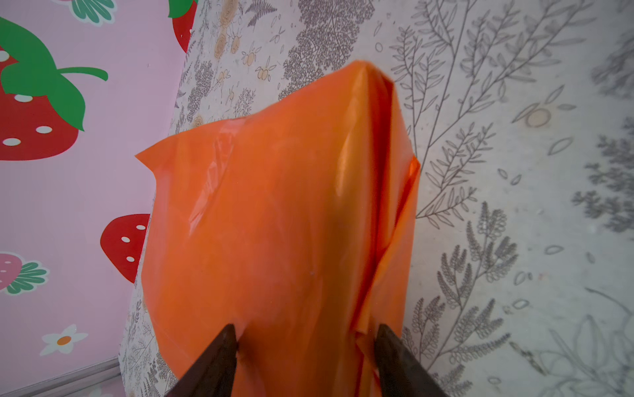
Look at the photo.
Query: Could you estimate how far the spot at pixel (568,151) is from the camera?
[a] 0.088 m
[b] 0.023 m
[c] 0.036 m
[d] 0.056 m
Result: [a]
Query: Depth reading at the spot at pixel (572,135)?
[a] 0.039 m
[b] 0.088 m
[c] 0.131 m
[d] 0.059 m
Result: [b]
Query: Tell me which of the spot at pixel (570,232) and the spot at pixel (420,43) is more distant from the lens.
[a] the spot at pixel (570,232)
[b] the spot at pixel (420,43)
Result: [b]
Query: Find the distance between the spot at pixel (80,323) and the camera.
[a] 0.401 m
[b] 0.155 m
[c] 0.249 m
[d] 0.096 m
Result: [a]
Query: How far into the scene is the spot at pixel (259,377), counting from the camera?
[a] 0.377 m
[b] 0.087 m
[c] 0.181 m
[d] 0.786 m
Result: [b]
